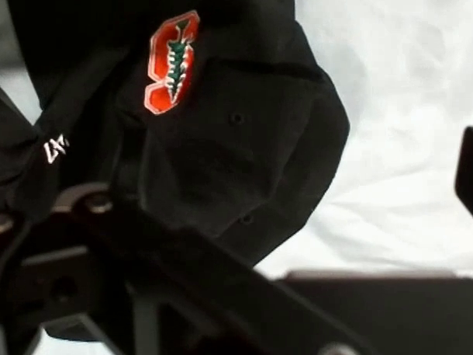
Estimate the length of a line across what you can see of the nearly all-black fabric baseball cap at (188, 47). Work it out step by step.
True size ~ 15.7 cm
Endpoints: (24, 60), (306, 38)
Size in pixels = sqrt((306 - 24)**2 + (60 - 38)**2) = 283 px
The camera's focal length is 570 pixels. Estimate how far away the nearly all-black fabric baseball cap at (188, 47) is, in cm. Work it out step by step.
Distance from the camera = focal length * true size / size in pixels = 570 * 15.7 / 283 = 31.6 cm
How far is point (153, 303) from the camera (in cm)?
9.2
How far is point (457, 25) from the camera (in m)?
0.377
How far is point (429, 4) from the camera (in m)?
0.362
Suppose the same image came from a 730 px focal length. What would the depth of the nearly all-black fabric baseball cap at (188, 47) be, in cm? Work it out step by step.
Distance from the camera = focal length * true size / size in pixels = 730 * 15.7 / 283 = 40.5 cm
